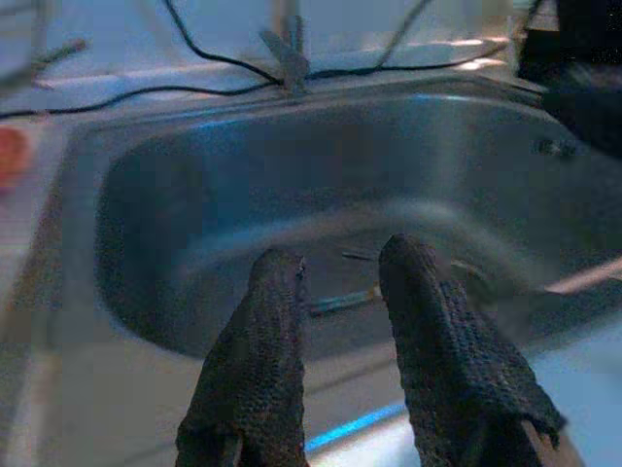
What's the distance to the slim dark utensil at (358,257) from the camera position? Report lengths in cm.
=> 50.8 centimetres
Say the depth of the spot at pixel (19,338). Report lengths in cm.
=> 17.1 centimetres
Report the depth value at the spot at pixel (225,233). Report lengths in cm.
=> 48.6 centimetres
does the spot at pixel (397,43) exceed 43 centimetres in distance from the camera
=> yes
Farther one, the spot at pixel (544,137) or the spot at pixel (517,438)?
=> the spot at pixel (544,137)
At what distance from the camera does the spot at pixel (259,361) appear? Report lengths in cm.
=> 6.3 centimetres
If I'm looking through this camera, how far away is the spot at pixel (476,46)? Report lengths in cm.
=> 60.5 centimetres
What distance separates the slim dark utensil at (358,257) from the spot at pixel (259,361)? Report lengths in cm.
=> 45.0 centimetres
